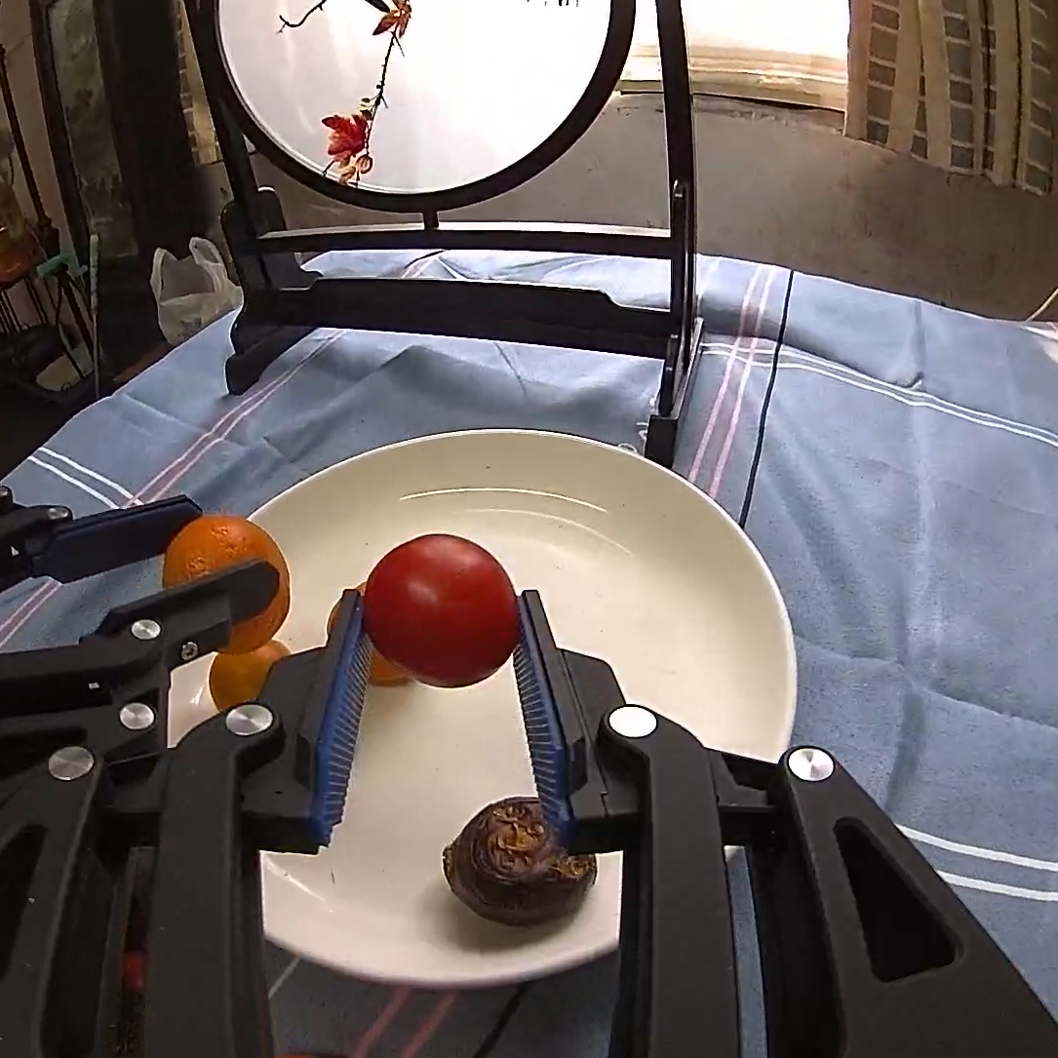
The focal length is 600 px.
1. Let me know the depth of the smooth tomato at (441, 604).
106 mm
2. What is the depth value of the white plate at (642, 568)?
254 mm
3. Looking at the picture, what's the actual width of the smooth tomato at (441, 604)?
29 mm
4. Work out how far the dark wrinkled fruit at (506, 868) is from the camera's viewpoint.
144 mm
